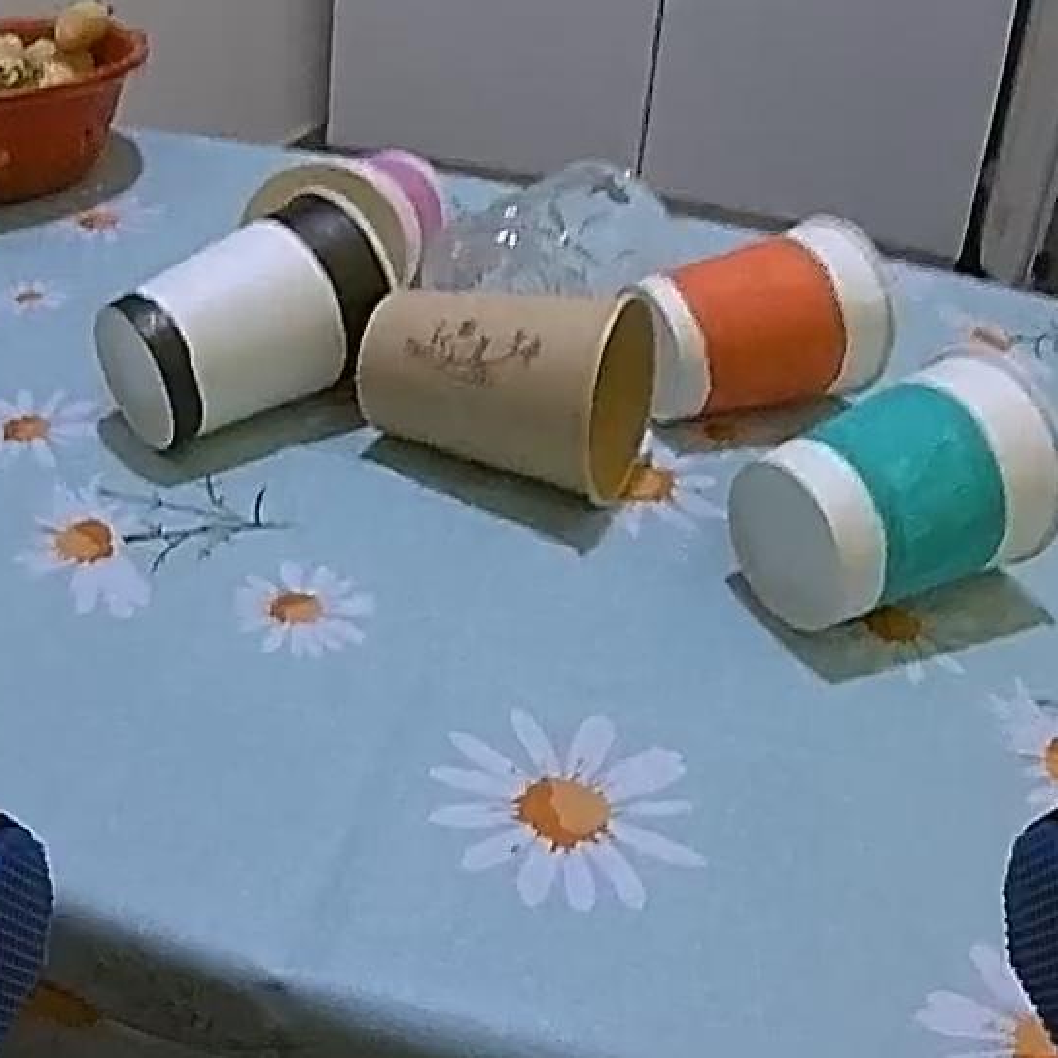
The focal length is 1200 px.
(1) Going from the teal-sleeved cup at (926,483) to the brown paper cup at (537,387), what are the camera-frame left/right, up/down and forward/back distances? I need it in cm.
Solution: Left by 11.2 cm, up by 3.0 cm and forward by 3.7 cm.
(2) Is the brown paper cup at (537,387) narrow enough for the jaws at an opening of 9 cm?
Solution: Yes.
